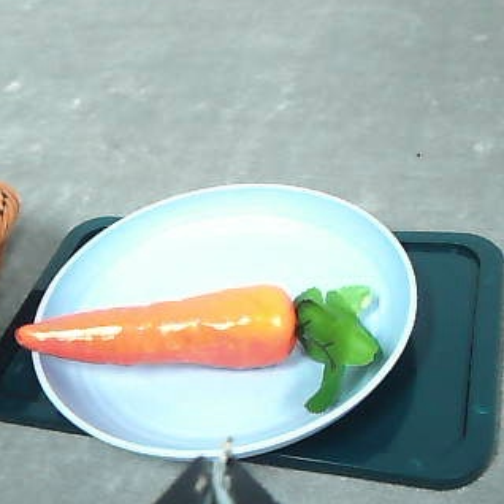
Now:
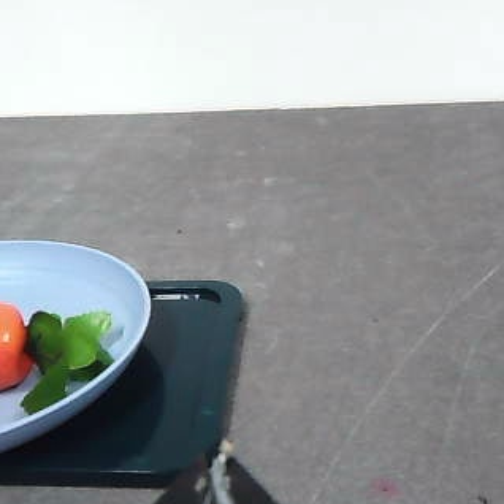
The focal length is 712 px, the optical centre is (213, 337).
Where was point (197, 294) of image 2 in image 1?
[451, 250]
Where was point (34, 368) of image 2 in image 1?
[298, 345]
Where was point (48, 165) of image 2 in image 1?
[262, 56]
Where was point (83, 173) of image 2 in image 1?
[301, 68]
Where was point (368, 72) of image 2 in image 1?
out of view
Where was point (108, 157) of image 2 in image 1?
[326, 44]
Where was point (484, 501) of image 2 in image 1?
out of view
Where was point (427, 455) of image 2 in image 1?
out of view
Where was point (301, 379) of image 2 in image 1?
out of view
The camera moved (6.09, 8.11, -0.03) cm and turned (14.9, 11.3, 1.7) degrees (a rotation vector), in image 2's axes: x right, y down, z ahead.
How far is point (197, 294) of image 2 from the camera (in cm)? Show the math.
In image 1: (451, 250)
Lens distortion: small
With the camera's turn undone = (451, 250) rotated by (-14.9, -11.3, -1.7) degrees = (302, 432)
Disparity in y = 432 - 294 = 138 px
Pixels from centre = 432 - 337 = 95 px
Depth = (focal length * move down - pixels from centre * move ahead) / disparity = (712 * 8.11 - 95 * (-0.03)) / 138 = (5774.32 - (-2.85)) / 138 = 5777.17 / 138 = 41.9 cm
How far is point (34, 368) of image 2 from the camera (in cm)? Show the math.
In image 1: (298, 345)
Lens distortion: small
With the camera's turn undone = (298, 345) rotated by (-14.9, -11.3, -1.7) degrees = (160, 535)
Disparity in y = 535 - 368 = 167 px
Pixels from centre = 535 - 337 = 198 px
Depth = (focal length * move down - pixels from centre * move ahead) / disparity = (712 * 8.11 - 198 * (-0.03)) / 167 = (5774.32 - (-5.94)) / 167 = 5780.26 / 167 = 34.6 cm
